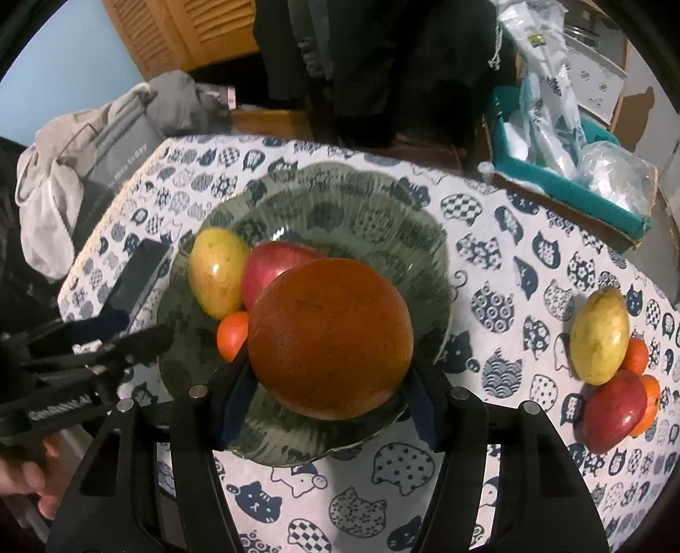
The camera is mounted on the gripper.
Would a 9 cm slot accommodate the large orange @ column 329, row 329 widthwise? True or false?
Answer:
True.
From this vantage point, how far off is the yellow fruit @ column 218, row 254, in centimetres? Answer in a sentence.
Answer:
The depth of the yellow fruit @ column 218, row 254 is 19.6 cm.
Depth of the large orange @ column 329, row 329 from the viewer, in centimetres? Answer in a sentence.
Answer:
Relative to the camera, the large orange @ column 329, row 329 sits at a depth of 8.2 cm.
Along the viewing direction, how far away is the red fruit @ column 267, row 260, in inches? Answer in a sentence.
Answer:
From the viewpoint of this photo, the red fruit @ column 267, row 260 is 6.6 in away.
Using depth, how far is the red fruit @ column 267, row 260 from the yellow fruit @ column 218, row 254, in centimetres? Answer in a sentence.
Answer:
In the real scene, the red fruit @ column 267, row 260 and the yellow fruit @ column 218, row 254 are separated by 5.6 cm, point to point.
